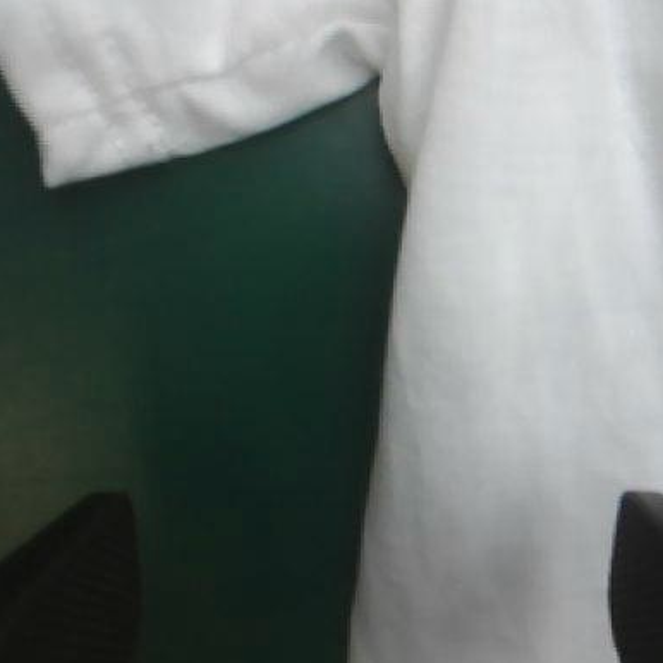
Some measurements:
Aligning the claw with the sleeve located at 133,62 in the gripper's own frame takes 3.9 centimetres to the left and 6.4 centimetres up.
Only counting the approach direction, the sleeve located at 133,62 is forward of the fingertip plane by 3.9 centimetres.
